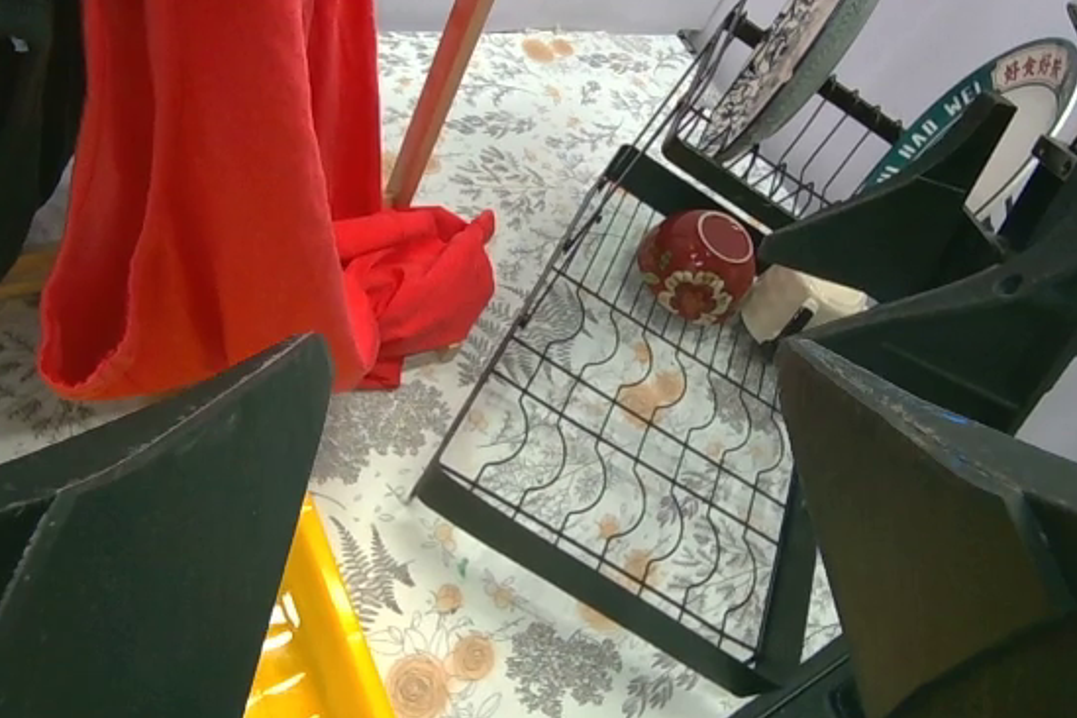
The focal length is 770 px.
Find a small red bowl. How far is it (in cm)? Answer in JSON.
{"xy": [697, 261], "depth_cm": 69.1}
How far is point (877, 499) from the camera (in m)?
0.104
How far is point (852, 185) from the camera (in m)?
0.935
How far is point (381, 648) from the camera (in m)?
0.479
